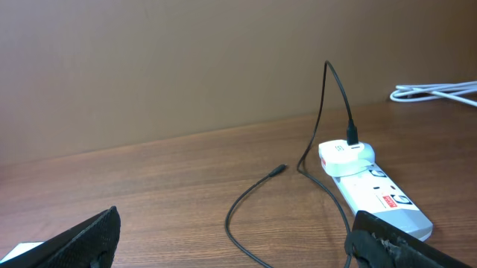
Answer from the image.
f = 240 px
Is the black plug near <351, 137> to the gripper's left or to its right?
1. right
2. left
1.
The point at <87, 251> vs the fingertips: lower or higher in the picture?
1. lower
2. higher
1.
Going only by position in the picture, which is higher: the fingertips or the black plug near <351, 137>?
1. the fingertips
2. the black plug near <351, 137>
2.
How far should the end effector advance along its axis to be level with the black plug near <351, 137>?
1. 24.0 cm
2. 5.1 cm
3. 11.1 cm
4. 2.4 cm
1.
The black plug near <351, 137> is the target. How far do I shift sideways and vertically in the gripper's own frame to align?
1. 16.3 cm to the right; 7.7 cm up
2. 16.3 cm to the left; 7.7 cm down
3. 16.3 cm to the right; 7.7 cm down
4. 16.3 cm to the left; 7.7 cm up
3.
